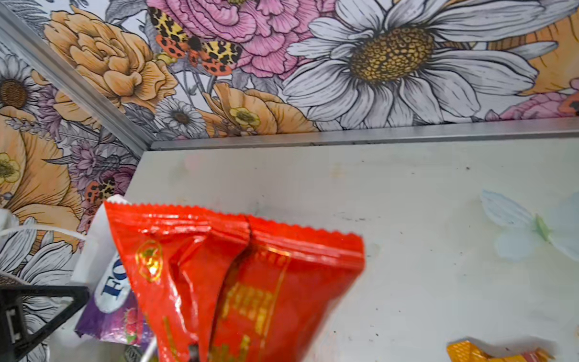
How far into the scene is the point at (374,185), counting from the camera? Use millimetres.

It's about 523 millimetres away.

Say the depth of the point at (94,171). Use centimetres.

71.7 centimetres from the camera.

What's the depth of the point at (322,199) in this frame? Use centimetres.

54.2 centimetres or so.

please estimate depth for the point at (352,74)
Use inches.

Approximately 19.7 inches.

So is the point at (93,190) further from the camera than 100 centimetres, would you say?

Nope.

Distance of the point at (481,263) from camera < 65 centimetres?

Yep.

